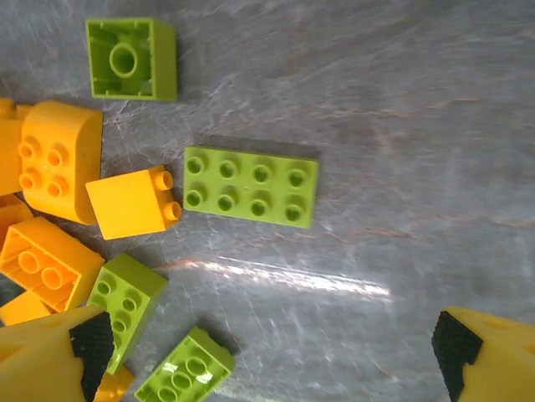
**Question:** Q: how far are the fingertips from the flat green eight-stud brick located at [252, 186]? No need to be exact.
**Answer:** About 3 inches.

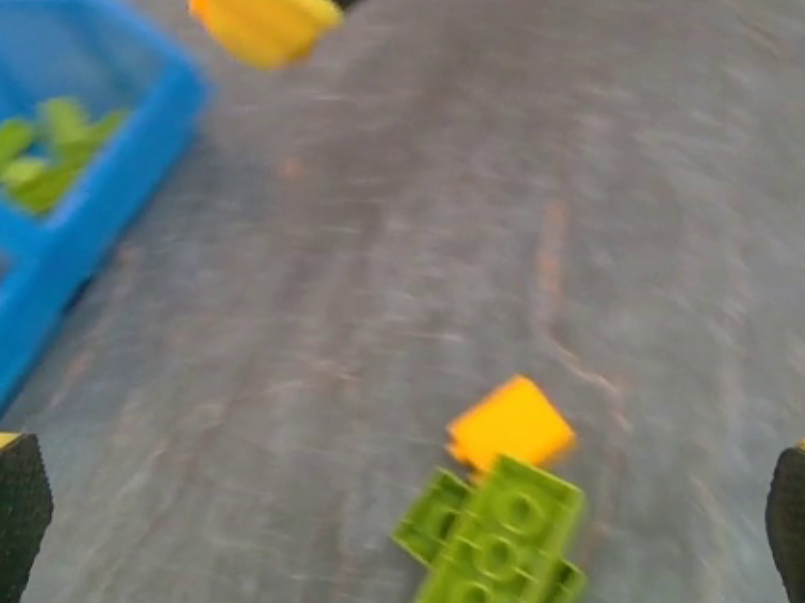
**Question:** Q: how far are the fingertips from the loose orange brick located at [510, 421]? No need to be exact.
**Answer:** About 9 inches.

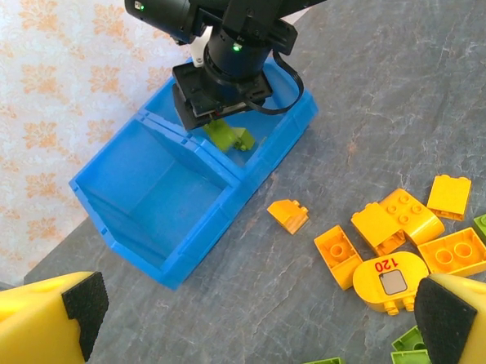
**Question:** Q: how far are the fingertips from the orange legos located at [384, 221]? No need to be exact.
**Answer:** About 10 inches.

